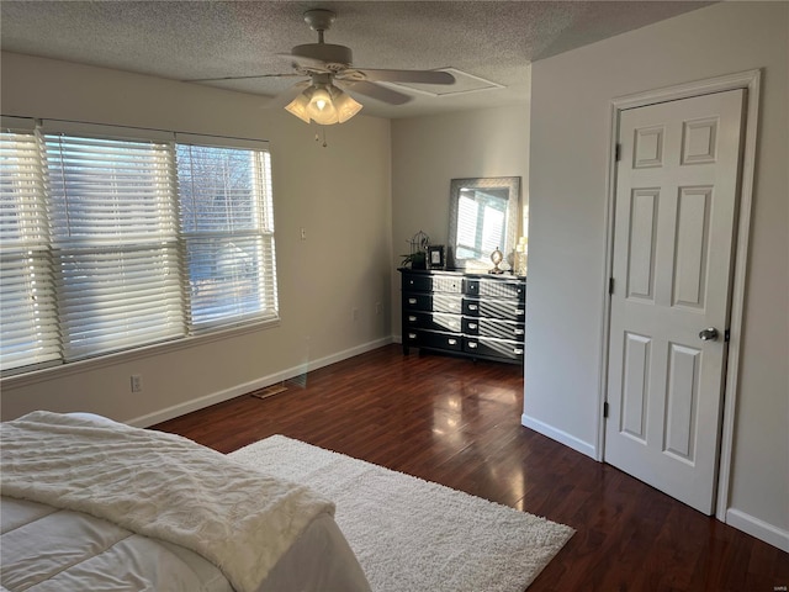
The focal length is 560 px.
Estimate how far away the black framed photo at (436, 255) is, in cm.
569.9
